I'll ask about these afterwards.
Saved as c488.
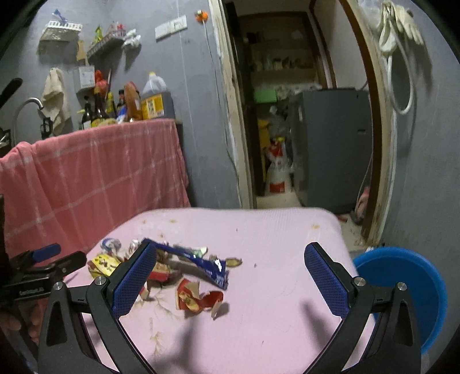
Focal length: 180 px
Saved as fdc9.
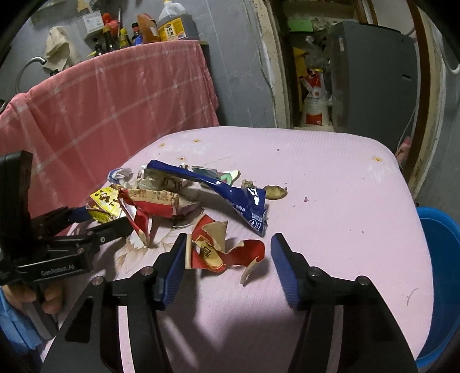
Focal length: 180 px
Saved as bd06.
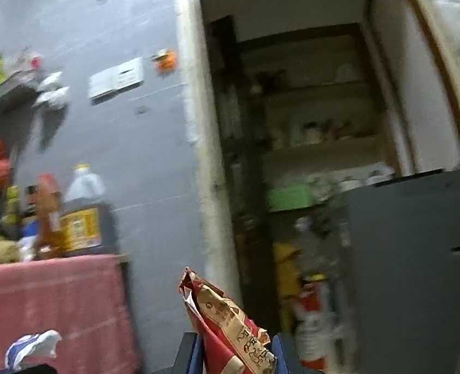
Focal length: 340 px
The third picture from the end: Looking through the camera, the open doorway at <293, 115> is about 46.3 inches away.
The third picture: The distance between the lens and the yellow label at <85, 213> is 30.4 inches.
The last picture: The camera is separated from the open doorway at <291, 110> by 83.3 inches.
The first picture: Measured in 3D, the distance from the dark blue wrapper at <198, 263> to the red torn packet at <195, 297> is 1.6 inches.
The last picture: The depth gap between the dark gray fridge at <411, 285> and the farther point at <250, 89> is 46.8 inches.
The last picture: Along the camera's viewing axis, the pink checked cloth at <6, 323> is 15.9 inches out.
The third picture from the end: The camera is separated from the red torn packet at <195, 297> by 5.8 inches.
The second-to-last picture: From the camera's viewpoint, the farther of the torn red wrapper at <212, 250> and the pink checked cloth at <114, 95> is the pink checked cloth.
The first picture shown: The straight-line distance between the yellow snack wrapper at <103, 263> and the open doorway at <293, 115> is 53.8 inches.
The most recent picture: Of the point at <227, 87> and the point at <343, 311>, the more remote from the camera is the point at <227, 87>.
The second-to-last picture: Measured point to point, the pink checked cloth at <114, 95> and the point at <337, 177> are 15.8 inches apart.
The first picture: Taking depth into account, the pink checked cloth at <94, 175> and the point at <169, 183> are 12.1 inches apart.
